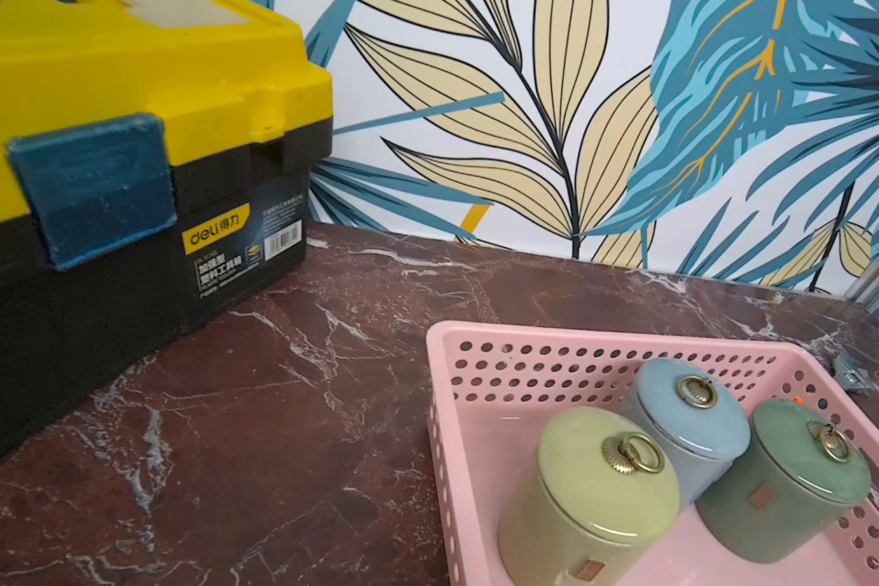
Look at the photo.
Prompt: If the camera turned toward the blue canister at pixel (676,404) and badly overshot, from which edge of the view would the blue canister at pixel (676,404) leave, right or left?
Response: Left

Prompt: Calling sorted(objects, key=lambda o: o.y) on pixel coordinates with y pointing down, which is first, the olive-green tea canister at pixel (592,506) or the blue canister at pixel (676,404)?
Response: The blue canister

